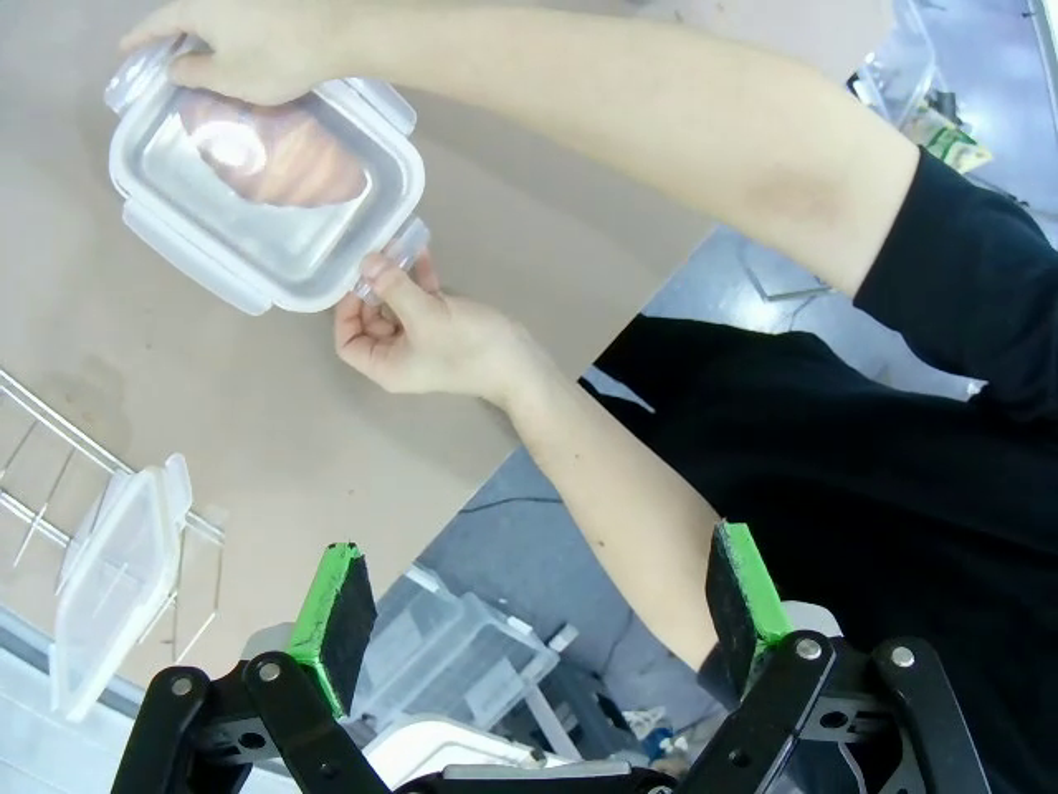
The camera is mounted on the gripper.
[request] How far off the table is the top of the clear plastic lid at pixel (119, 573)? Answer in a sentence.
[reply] The top of the clear plastic lid at pixel (119, 573) is 6.3 inches above the table.
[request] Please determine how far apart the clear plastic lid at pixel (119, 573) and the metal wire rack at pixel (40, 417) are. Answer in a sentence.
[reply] The 3D distance between the clear plastic lid at pixel (119, 573) and the metal wire rack at pixel (40, 417) comes to 5.8 inches.
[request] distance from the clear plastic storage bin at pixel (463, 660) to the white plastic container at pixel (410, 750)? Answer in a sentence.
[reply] Going straight from the clear plastic storage bin at pixel (463, 660) to the white plastic container at pixel (410, 750) covers 45.6 inches.
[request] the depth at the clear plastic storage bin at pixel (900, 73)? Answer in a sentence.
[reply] In this image, the depth of the clear plastic storage bin at pixel (900, 73) is roughly 68.0 inches.
